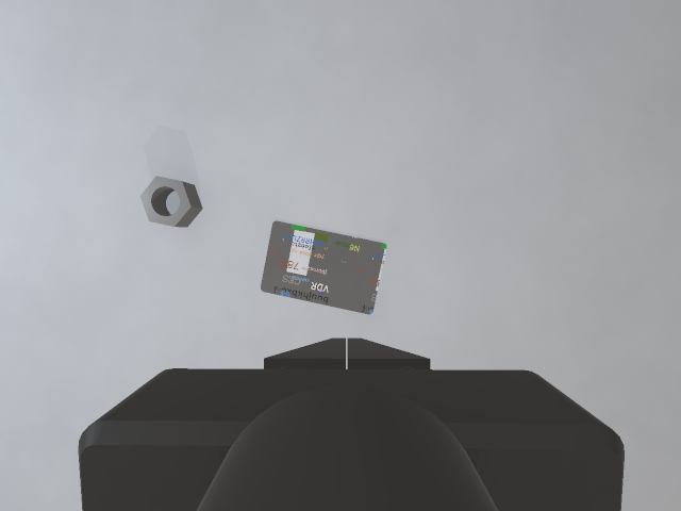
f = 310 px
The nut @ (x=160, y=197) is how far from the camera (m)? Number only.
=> 0.225
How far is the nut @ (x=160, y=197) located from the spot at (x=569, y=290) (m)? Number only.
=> 0.302
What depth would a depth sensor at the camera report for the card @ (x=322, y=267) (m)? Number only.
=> 0.229
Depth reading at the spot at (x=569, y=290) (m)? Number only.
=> 0.223
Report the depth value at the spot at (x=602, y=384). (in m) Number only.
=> 0.226
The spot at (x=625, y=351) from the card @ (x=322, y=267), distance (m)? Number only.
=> 0.226
